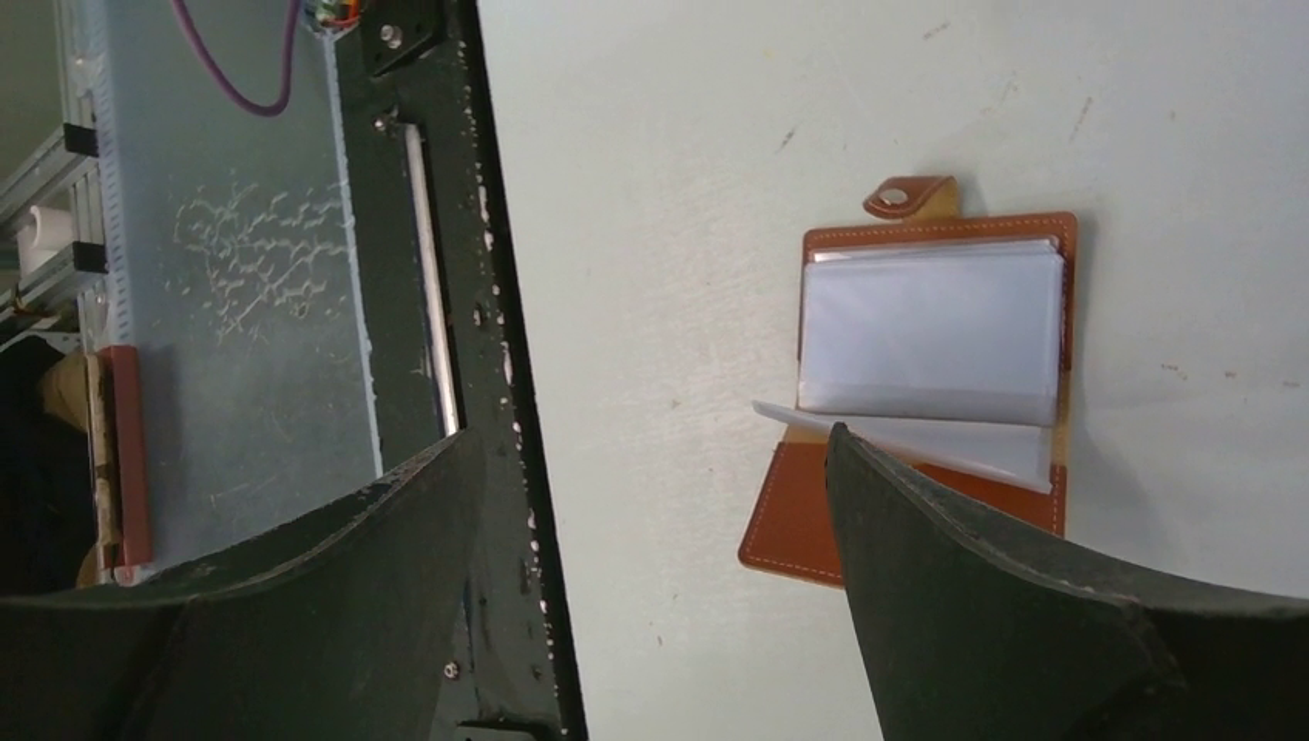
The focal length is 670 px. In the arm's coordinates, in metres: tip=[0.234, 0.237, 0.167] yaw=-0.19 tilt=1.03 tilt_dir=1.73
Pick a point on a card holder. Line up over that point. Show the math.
Card holder: at (788, 544)
Spot straight below the gripper: (839, 422)
Error right in the picture: about -0.006 m
Error up in the picture: about -0.043 m
Picture right, in the arm's axes = (cos(yaw), sin(yaw)) = (cos(-0.19), sin(-0.19)) = (0.982, -0.189)
Picture up, in the arm's axes = (-sin(yaw), cos(yaw)) = (0.189, 0.982)
Move = error right * picture right + error up * picture up = -0.006 * (0.982, -0.189) + (-0.043) * (0.189, 0.982) = (-0.014, -0.041) m
New position = tip + move = (0.234, 0.237) + (-0.014, -0.041) = (0.220, 0.196) m
Length of the move = sqrt((-0.014)^2 + (-0.041)^2) = 0.043 m
Lined up before moving (within 0.02 m)? 0.043 >= 0.02, so no
